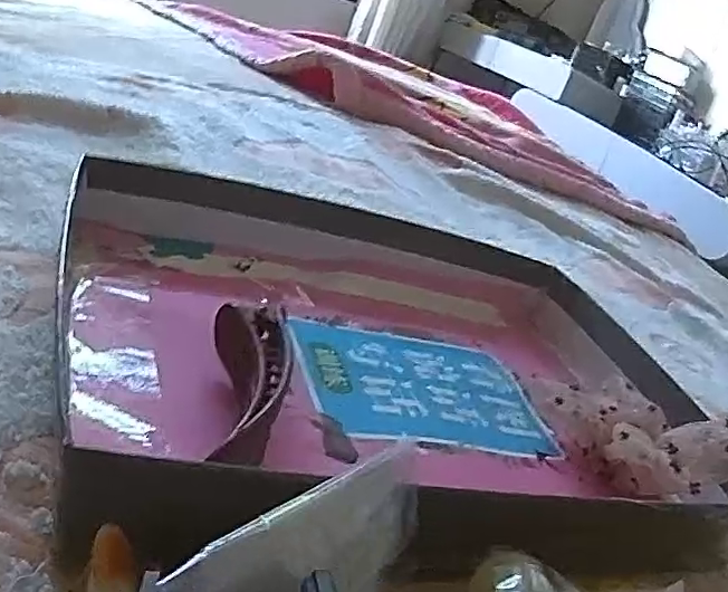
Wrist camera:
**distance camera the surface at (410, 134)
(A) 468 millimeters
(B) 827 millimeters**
B

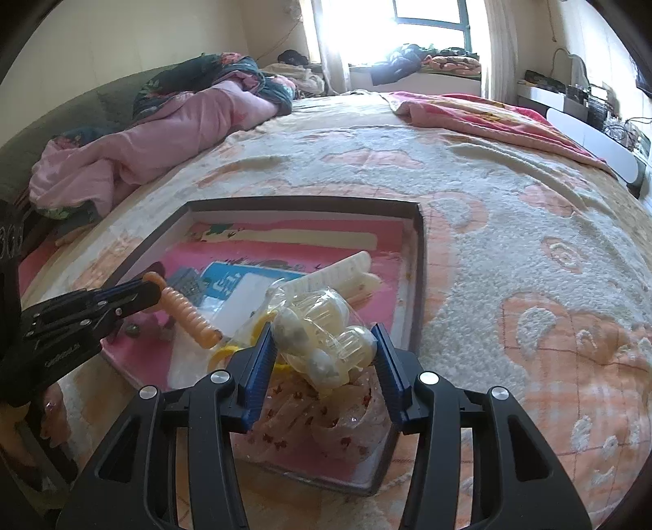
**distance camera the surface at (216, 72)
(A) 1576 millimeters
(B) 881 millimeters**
B

